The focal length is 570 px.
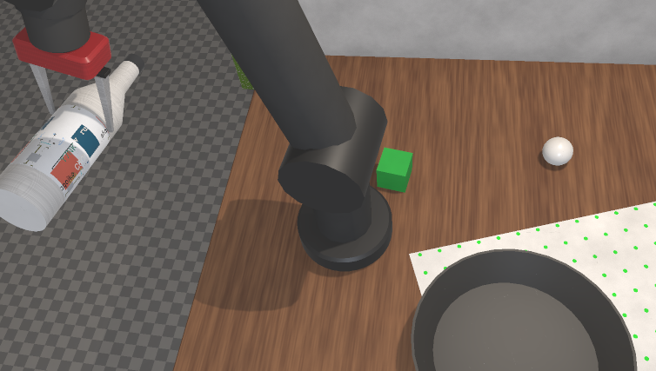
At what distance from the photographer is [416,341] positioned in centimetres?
65.6

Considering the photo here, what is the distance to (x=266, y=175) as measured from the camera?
33.72 inches

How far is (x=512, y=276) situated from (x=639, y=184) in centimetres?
23.6

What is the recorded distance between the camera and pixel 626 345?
2.068 feet

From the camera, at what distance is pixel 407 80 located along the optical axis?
3.062 feet

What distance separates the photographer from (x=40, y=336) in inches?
66.11

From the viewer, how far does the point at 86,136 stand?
2.348 feet

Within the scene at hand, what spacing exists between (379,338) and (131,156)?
1559mm

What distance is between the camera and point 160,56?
230.6 centimetres

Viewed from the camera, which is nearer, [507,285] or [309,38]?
[309,38]

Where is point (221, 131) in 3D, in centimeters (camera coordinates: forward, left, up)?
(205.1, 38.5, 19.5)

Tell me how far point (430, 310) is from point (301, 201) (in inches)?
8.18

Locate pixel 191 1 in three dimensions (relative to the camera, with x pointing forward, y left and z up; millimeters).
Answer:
(2479, 594, 805)

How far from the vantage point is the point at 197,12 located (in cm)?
243.3

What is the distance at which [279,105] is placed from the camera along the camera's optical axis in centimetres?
53.4

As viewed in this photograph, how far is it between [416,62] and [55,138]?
1.860 ft

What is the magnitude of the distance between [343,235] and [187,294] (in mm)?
1112

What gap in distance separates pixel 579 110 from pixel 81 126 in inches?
27.82

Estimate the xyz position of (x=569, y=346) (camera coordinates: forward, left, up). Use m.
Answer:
(0.672, -0.283, -0.189)
